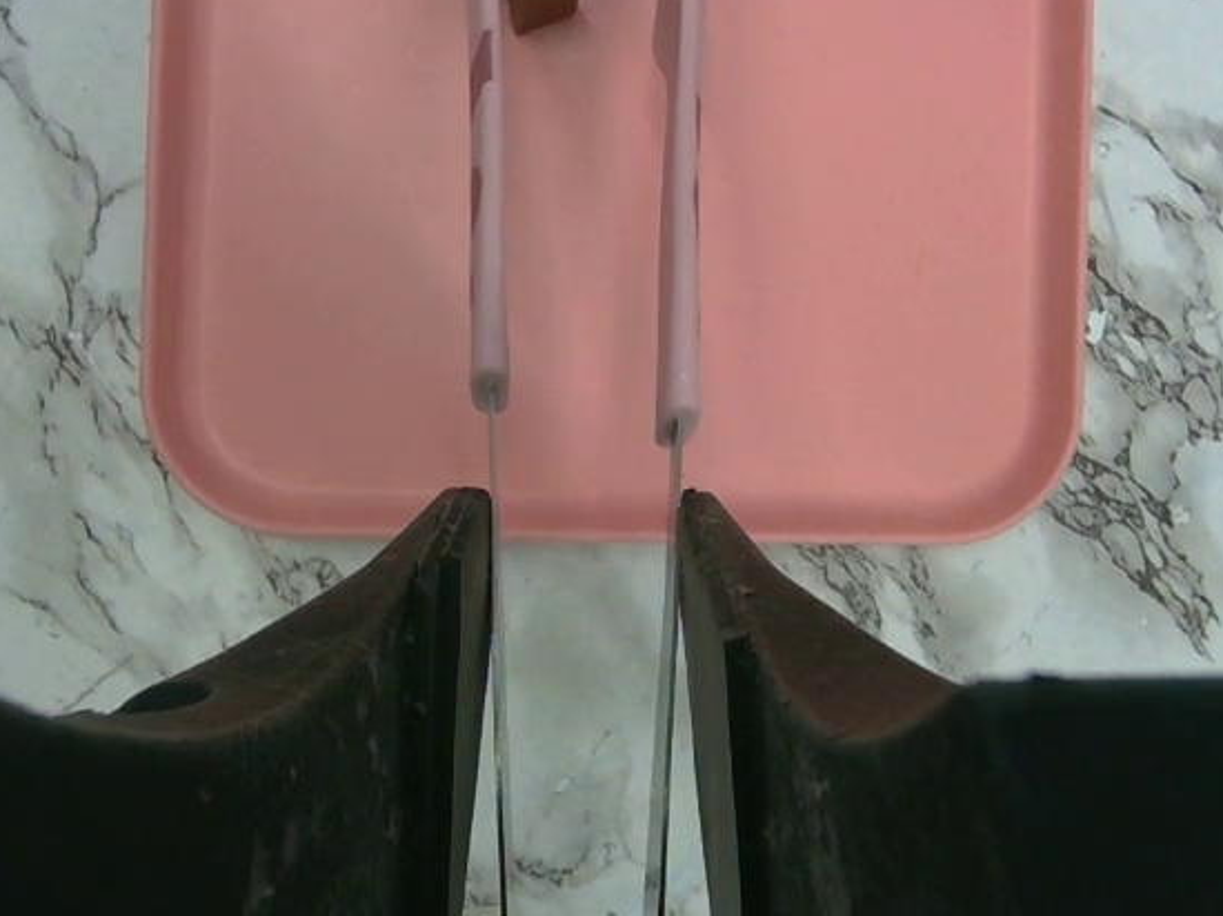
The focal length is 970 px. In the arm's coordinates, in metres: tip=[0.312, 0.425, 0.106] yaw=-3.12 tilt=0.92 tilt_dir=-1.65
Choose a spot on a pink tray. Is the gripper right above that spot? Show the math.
Pink tray: at (899, 72)
Spot straight below the gripper: (555, 483)
Offset right in the image ≈ 0.087 m
Offset up in the image ≈ 0.101 m
Image right, in the arm's axes = (cos(yaw), sin(yaw)) = (cos(-3.12), sin(-3.12)) = (-1.000, -0.022)
Image up, in the arm's axes = (-sin(yaw), cos(yaw)) = (0.022, -1.000)
Move = offset right · image right + offset up · image up = 0.087 · (-1.000, -0.022) + 0.101 · (0.022, -1.000) = (-0.085, -0.103) m
New position = tip + move = (0.312, 0.425) + (-0.085, -0.103) = (0.227, 0.322) m
Distance to move = √((-0.085)² + (-0.103)²) = 0.134 m
Lined up (within 0.02 m)? 0.134 ≥ 0.02, so no
